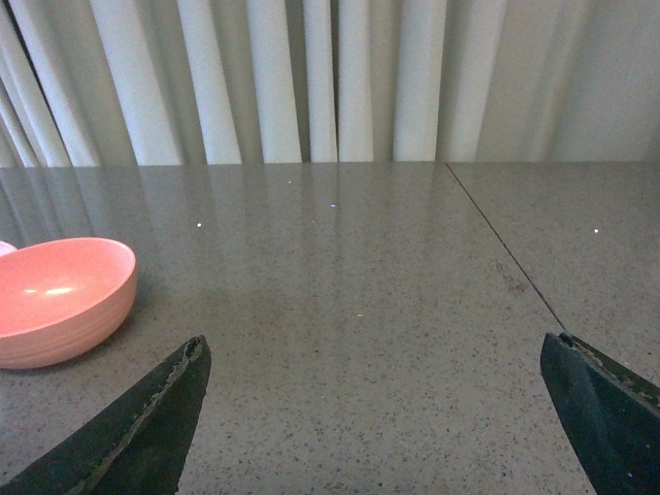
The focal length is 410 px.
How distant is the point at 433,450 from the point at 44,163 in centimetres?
79.8

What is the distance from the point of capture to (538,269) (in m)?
0.417

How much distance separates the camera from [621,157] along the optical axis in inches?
28.97

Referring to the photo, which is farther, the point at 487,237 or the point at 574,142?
the point at 574,142

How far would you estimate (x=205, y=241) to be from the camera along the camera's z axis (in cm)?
47.8

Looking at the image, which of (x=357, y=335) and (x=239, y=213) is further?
(x=239, y=213)

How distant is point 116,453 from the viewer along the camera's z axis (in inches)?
2.54

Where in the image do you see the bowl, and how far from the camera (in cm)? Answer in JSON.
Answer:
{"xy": [56, 299], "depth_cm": 36.5}

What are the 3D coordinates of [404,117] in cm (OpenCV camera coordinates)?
(12.5, -22.8, 69.0)

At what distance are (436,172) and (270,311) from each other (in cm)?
41.8

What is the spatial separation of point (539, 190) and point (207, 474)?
0.569 meters

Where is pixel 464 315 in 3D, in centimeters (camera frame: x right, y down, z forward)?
(11.6, 5.4, 35.6)

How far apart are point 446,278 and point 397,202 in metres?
0.189

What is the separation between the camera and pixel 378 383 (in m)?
0.292

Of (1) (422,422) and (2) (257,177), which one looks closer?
(1) (422,422)

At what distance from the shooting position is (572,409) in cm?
8.8

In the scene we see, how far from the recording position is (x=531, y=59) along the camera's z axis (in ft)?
2.156

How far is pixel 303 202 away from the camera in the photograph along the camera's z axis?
22.46 inches
